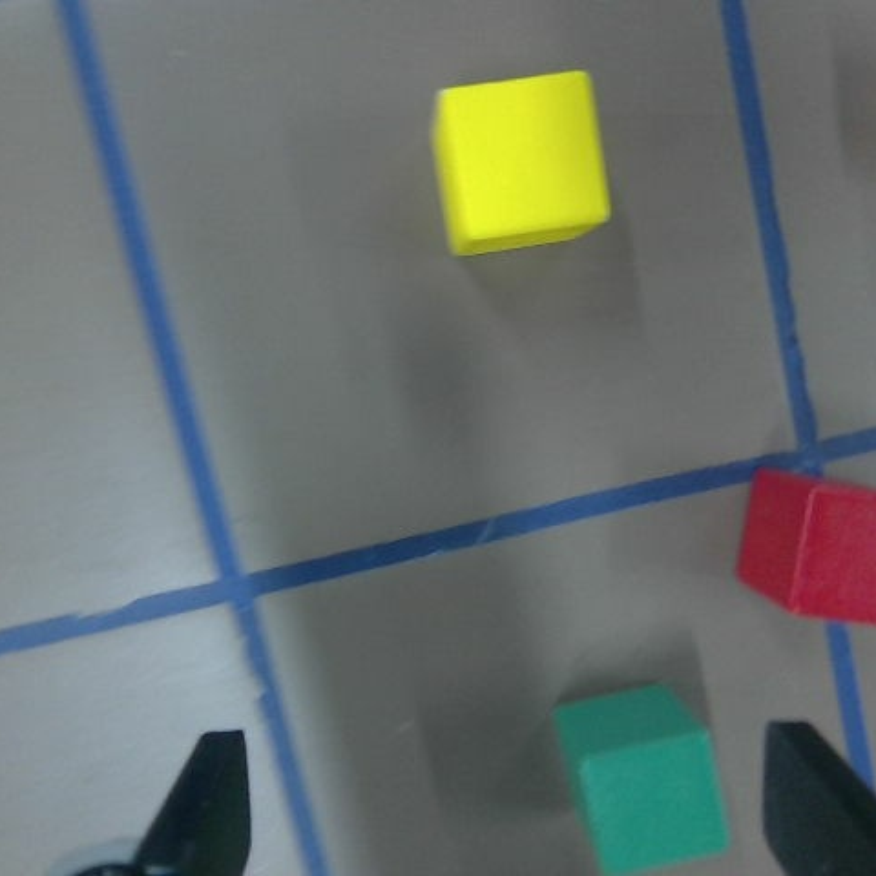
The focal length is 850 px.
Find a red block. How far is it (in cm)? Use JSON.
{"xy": [840, 552], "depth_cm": 30.5}
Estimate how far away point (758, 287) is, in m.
0.341
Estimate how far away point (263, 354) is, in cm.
32.9
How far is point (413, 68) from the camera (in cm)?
32.1
